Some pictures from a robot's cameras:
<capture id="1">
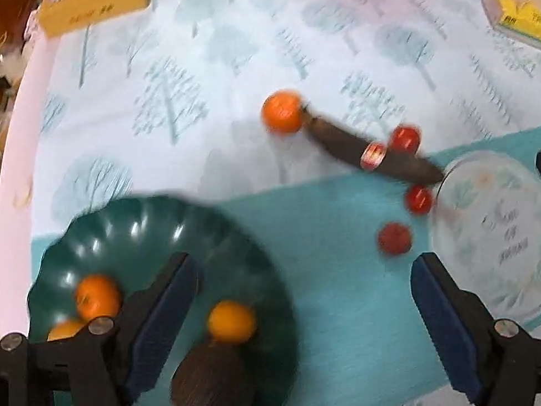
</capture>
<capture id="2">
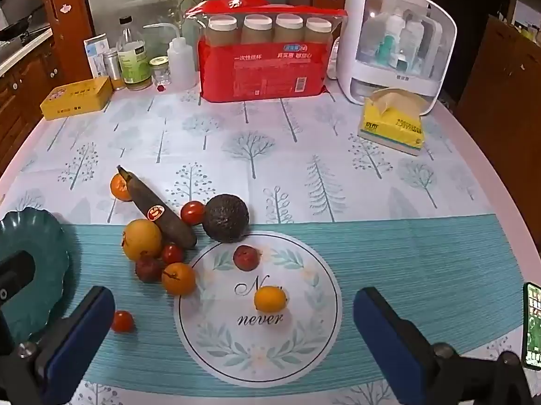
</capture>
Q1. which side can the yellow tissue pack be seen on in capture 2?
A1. Left

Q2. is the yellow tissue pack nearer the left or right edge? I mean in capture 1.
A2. Right

